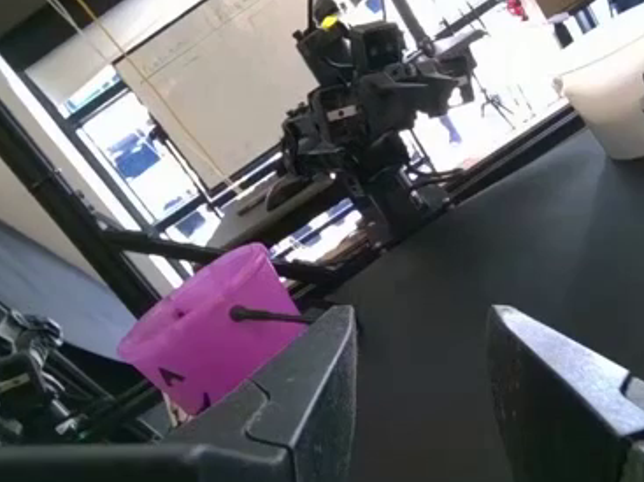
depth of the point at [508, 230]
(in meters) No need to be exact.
0.60m
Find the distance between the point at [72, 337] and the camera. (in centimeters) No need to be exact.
312cm
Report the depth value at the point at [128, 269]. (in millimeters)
775mm
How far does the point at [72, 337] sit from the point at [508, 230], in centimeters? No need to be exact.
298cm
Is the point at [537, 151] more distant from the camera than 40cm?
yep
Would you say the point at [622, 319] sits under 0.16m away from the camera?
nope
